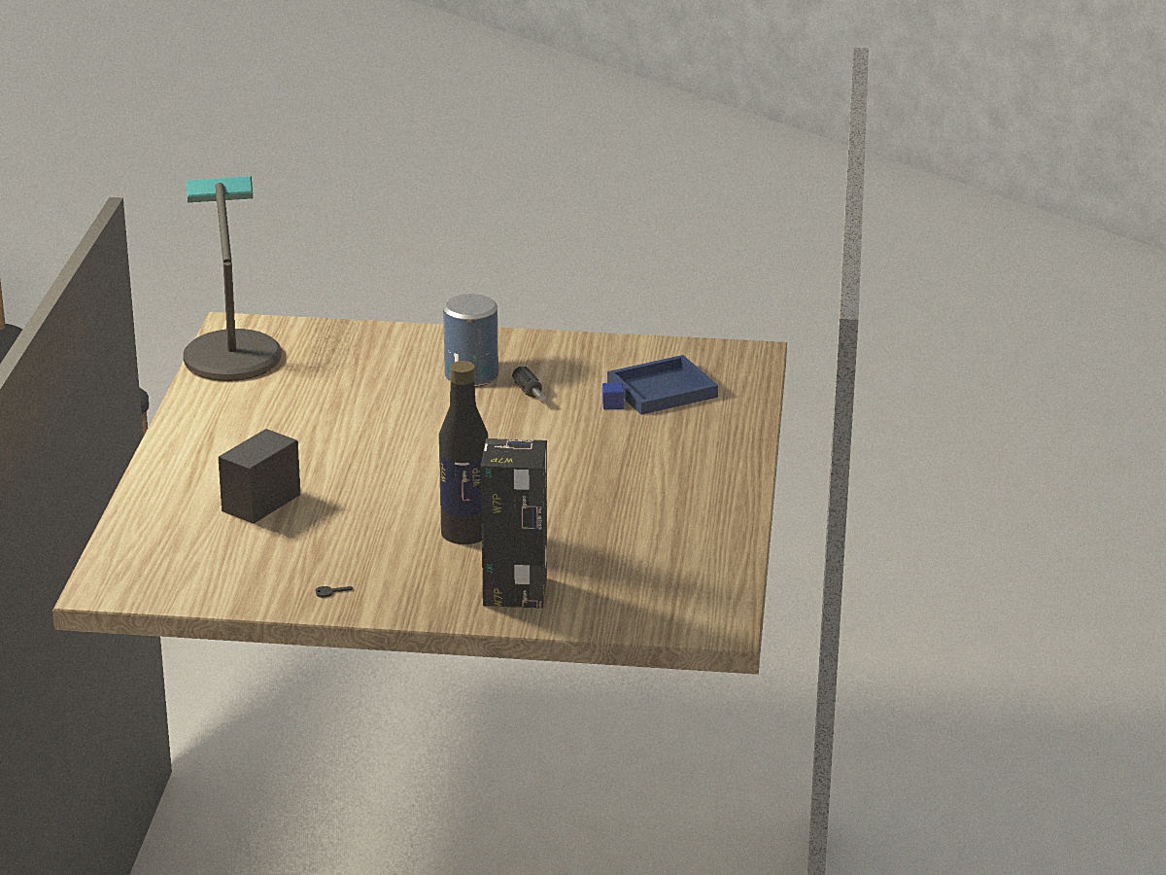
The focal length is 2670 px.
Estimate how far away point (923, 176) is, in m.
6.405
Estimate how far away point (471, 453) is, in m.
3.226
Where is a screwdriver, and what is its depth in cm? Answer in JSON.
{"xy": [529, 383], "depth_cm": 361.3}
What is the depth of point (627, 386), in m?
3.616
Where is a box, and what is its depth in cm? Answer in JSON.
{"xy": [259, 475], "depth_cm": 330.8}
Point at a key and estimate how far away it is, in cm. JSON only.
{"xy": [329, 590], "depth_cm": 318.4}
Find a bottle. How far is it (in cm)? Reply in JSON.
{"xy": [462, 459], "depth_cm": 322.8}
